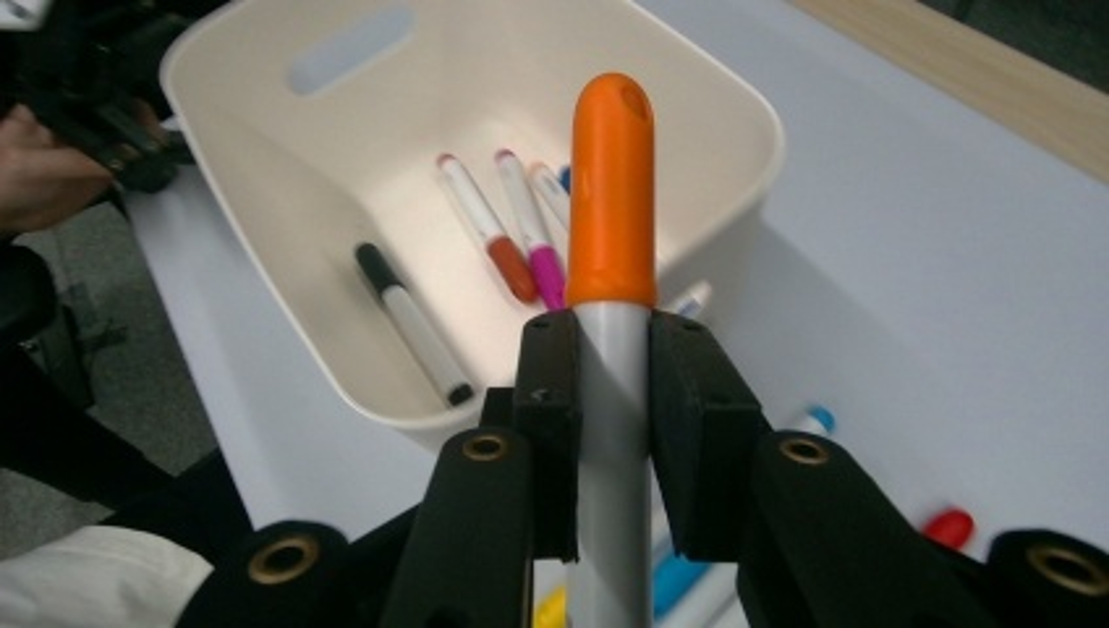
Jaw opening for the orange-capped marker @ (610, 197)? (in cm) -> approximately 1.6 cm
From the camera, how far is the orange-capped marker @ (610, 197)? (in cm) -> approximately 10.7 cm
